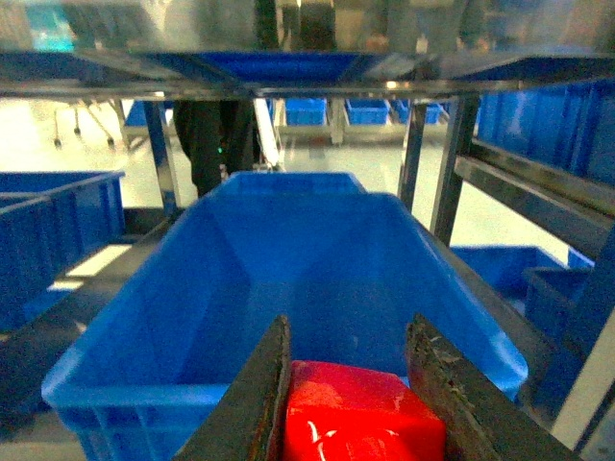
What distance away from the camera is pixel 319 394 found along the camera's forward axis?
7.9cm

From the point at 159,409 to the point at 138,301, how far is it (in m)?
0.151

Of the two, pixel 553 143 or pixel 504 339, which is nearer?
pixel 504 339

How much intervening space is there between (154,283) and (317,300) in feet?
0.981

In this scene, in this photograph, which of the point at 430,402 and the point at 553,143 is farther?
the point at 553,143

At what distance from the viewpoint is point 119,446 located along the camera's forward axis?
0.257 metres

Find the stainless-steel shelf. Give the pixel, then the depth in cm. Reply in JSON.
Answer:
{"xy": [413, 154], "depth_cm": 101.7}

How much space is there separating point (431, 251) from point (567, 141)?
0.443 metres

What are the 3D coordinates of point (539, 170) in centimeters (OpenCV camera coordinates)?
(42.0, -12.9, 70.8)

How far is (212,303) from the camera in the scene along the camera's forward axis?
2.051 ft

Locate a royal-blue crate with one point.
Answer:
[289, 249]

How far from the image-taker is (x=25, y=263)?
2.237ft

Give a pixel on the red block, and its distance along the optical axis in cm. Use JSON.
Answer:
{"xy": [361, 416], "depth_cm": 7.1}

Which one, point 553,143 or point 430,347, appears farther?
point 553,143

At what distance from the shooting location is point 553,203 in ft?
2.026

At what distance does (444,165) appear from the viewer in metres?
0.993

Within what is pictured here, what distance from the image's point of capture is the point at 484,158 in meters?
0.904

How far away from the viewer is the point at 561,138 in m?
0.698

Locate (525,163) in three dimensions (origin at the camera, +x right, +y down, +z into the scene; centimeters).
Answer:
(42.0, -15.1, 75.6)
